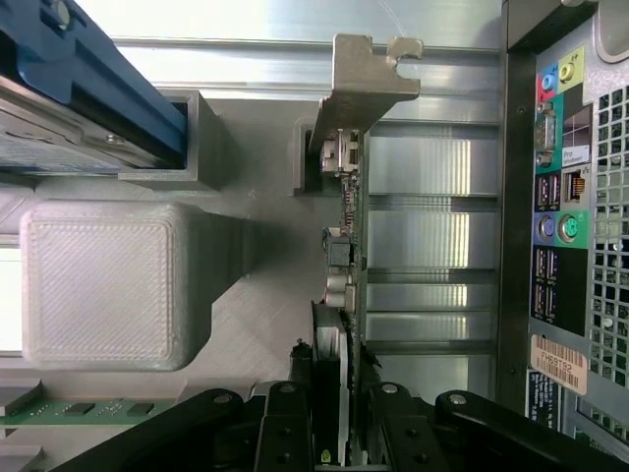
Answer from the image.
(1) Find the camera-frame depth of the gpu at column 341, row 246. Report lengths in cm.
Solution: 14 cm
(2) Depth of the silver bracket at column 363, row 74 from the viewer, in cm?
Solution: 10 cm
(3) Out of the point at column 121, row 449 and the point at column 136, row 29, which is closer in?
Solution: the point at column 121, row 449
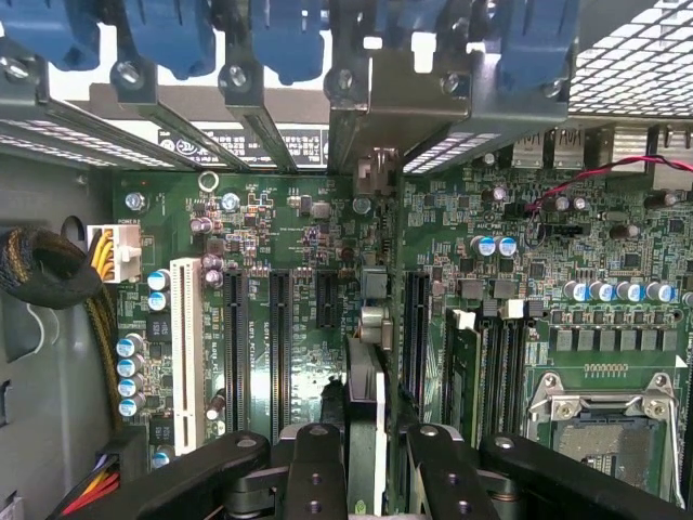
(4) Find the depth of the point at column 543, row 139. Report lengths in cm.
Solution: 18 cm
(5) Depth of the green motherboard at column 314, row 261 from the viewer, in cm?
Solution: 19 cm
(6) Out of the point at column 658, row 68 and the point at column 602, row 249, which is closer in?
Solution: the point at column 658, row 68
